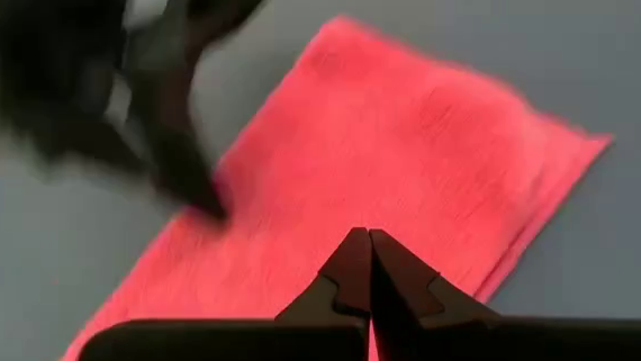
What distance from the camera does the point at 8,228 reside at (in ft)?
1.077

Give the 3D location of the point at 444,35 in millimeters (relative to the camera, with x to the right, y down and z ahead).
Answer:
(73, -85, 212)

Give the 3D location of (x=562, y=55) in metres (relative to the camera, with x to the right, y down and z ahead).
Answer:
(0.118, -0.061, 0.174)

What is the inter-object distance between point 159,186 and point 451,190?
14.4cm

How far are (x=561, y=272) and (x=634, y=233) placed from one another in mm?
30

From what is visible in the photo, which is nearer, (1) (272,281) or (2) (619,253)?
(2) (619,253)

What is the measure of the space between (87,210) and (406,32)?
0.917 ft

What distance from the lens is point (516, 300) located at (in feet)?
0.472

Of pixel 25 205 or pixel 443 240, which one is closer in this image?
pixel 443 240

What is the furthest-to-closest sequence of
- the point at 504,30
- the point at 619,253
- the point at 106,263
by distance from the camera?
1. the point at 106,263
2. the point at 504,30
3. the point at 619,253

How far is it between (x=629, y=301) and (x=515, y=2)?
0.159 m

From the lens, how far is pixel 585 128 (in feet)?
0.514

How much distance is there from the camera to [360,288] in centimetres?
6.8

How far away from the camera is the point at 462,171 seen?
174mm

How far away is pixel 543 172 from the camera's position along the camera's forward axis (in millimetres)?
156

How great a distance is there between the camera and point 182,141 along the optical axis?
7.26 inches

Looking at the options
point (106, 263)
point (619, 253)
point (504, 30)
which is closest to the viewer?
point (619, 253)

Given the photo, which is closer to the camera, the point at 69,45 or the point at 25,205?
the point at 69,45

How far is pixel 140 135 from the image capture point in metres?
0.174

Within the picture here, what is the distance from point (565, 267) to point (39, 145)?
0.227m

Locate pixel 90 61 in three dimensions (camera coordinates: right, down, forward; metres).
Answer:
(-0.101, -0.052, 0.161)

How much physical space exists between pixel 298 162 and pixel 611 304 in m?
0.159

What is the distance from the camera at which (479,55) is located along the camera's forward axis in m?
0.196
